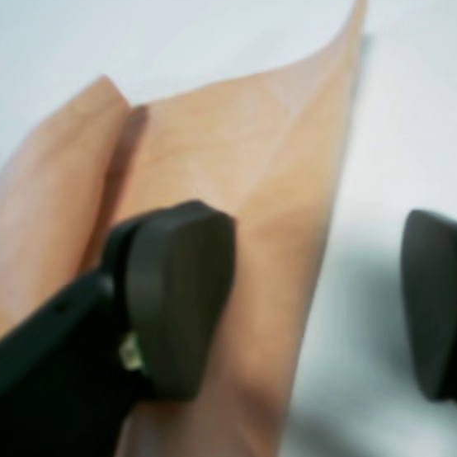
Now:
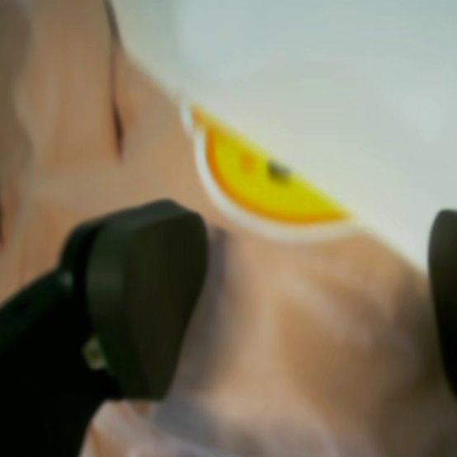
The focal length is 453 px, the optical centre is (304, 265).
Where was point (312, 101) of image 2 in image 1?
hidden
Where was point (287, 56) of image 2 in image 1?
hidden
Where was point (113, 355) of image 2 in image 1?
on the gripper
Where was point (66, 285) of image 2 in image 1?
on the gripper
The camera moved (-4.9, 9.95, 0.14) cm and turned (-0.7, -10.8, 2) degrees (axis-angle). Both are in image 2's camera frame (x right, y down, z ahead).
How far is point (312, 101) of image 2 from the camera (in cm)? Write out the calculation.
In image 1: hidden, so can't triangulate
Depth ~ 17.0 cm
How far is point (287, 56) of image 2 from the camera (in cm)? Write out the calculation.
In image 1: hidden, so can't triangulate
Depth ~ 17.8 cm
